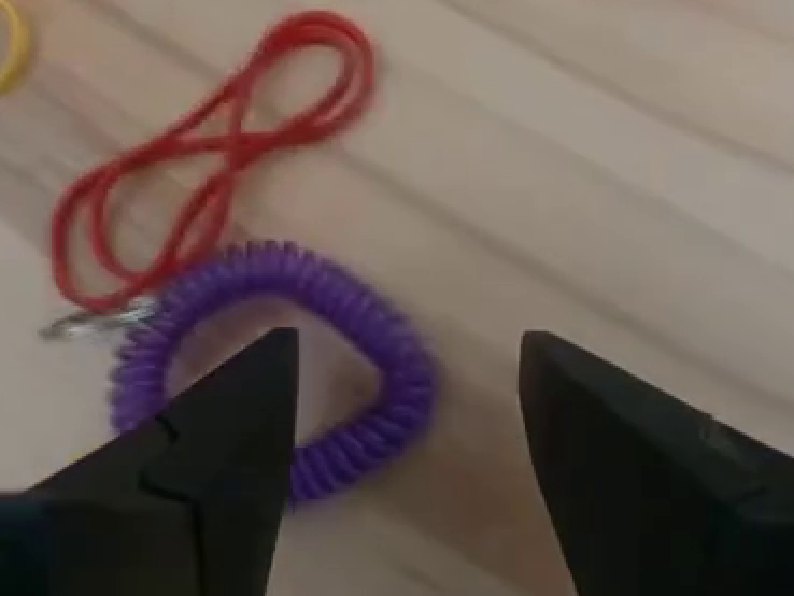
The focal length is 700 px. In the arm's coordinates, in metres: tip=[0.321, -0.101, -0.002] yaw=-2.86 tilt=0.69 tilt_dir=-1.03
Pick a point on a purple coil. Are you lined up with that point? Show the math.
Purple coil: at (407, 381)
Where the gripper would land if lowered straight down: (432, 367)
Gap right in the image ≈ -0.004 m
Gap up in the image ≈ -0.002 m
Image right, in the arm's axes = (cos(yaw), sin(yaw)) = (cos(-2.86), sin(-2.86)) = (-0.961, -0.278)
Image up, in the arm's axes = (-sin(yaw), cos(yaw)) = (0.278, -0.961)
Move = gap right × image right + gap up × image up = -0.004 × (-0.961, -0.278) + (-0.002) × (0.278, -0.961) = (0.003, 0.003) m
Target = tip + move = (0.321, -0.101) + (0.003, 0.003) = (0.324, -0.098) m
Length of the move = √(0.003² + 0.003²) = 0.004 m
Lined up (within 0.02 m)? 0.004 < 0.02, so yes
